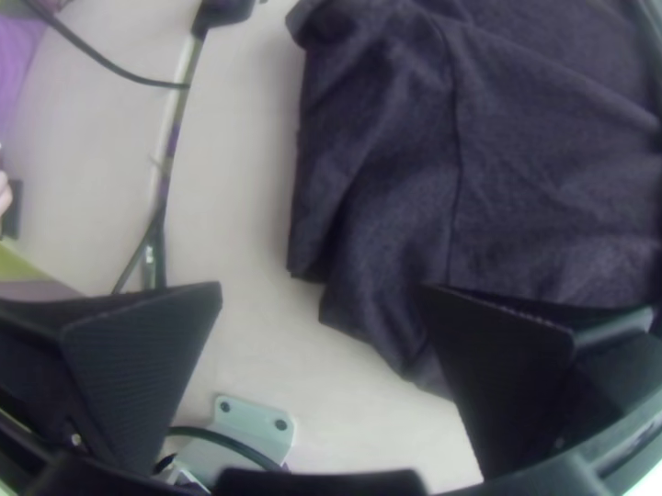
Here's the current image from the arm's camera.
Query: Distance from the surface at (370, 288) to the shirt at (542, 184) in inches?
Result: Roughly 5 inches
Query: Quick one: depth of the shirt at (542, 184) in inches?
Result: Roughly 6 inches
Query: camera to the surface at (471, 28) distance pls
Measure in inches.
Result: Roughly 5 inches
